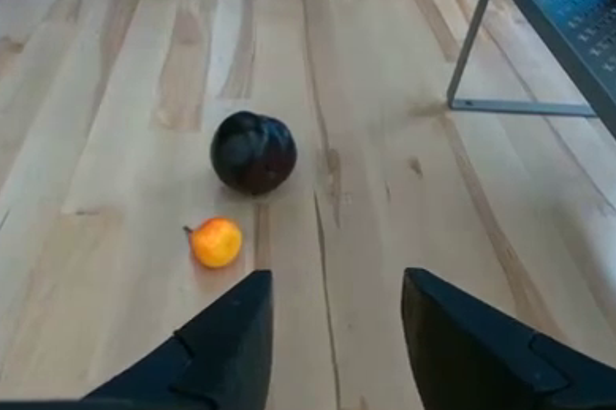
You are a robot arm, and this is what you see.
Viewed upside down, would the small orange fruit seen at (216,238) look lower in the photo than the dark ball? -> no
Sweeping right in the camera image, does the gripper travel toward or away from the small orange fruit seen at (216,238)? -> away from
